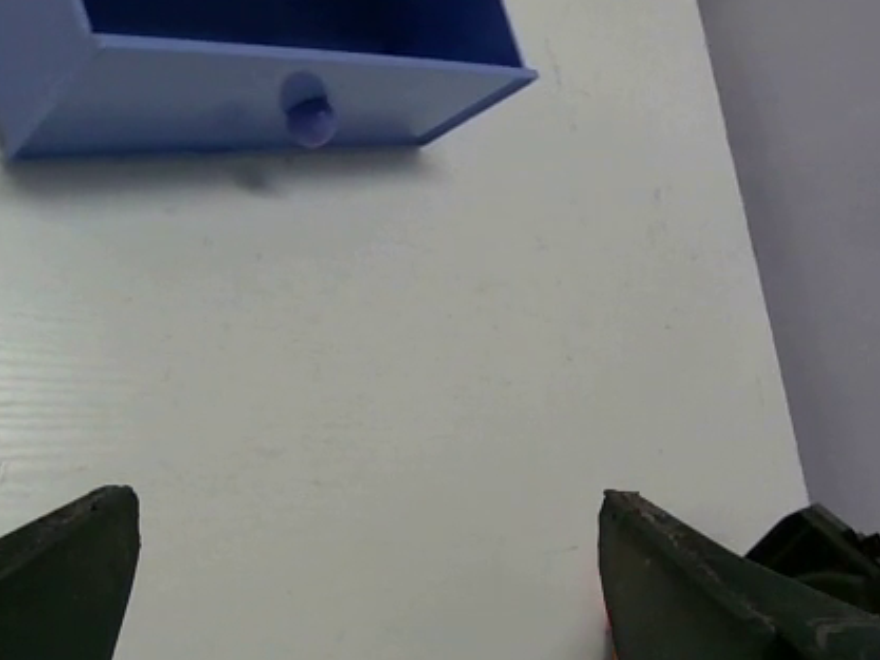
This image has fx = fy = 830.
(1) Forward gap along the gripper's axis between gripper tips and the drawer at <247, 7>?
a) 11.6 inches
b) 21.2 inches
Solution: a
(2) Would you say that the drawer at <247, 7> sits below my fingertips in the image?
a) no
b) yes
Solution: a
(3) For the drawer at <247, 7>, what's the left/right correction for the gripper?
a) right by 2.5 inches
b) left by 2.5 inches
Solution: b
